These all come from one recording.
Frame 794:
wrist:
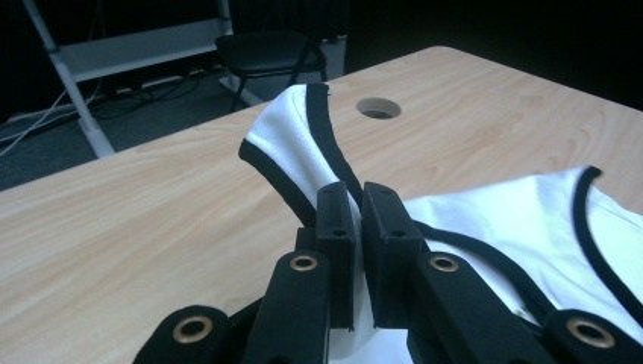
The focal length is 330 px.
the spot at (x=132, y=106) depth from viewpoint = 172.4cm.
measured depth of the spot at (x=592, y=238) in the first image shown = 21.8cm.
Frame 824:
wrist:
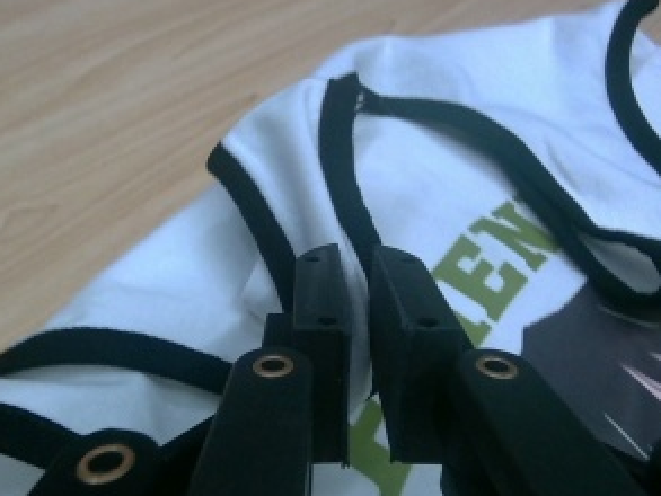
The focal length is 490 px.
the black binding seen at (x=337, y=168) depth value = 15.3cm.
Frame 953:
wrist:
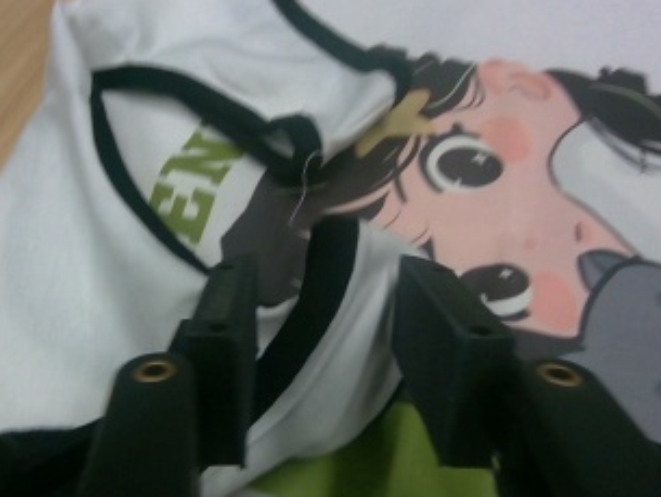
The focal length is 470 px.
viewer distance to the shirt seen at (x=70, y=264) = 14.6cm.
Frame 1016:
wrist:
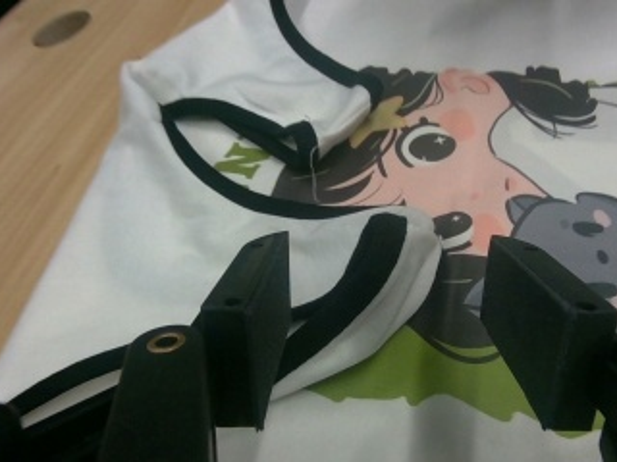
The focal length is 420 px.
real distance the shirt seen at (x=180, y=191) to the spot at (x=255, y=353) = 14.8cm.
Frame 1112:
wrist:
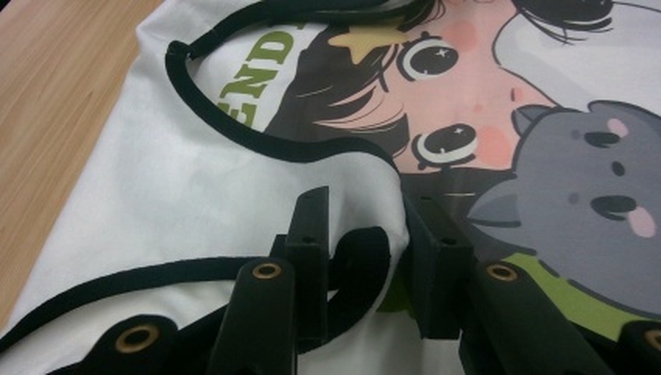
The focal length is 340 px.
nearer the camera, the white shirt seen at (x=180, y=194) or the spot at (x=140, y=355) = The spot at (x=140, y=355).
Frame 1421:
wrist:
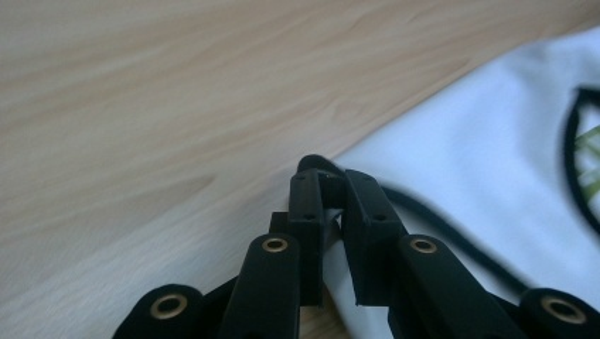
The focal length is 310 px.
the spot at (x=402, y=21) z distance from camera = 20.9cm.
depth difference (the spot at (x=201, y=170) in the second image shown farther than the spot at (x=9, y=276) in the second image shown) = 3.5cm.
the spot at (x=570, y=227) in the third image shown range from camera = 14.5cm.
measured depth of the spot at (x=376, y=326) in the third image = 9.8cm.
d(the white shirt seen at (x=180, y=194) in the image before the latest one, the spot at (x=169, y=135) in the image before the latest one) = 3.9cm.
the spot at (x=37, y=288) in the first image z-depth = 18.9cm.
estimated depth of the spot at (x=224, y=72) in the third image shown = 17.9cm.
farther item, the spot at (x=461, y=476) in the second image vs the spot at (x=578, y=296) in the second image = The spot at (x=578, y=296) in the second image.
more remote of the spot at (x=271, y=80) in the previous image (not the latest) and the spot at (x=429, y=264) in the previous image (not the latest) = The spot at (x=271, y=80) in the previous image (not the latest).
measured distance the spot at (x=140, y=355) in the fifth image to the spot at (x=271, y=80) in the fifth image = 14.1cm.
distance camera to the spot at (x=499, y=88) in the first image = 42.0cm.
